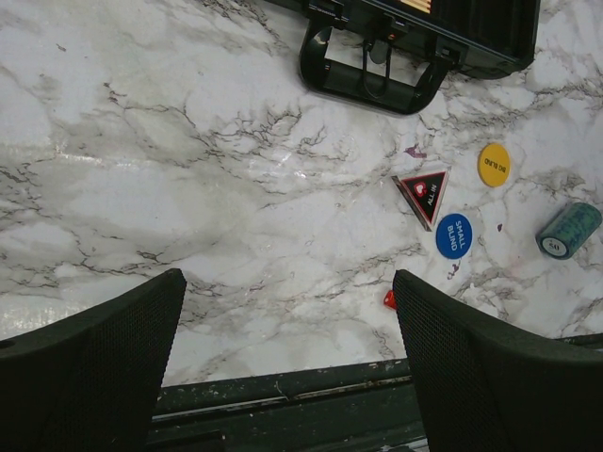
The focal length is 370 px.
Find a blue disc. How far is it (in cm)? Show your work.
Location: (455, 233)
Edges: (450, 214), (457, 258)
Apparent span = √((457 - 450)² + (258 - 214)²) = 45 px
Actual span ≈ 4.9 cm
Distance from the camera = focal length × actual span / apparent span = 370 × 4.9 / 45 = 40.3 cm
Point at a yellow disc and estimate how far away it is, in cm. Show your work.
Location: (495, 162)
Edges: (494, 143), (494, 186)
Apparent span = 186 - 143 = 43 px
Actual span ≈ 4.8 cm
Distance from the camera = focal length × actual span / apparent span = 370 × 4.8 / 43 = 41.3 cm
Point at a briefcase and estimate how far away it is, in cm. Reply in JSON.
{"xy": [478, 38], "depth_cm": 32.9}
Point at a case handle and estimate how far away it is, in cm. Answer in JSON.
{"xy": [325, 75], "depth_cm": 30.1}
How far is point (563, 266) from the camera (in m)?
0.477
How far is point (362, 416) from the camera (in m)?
0.361
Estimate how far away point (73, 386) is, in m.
0.078
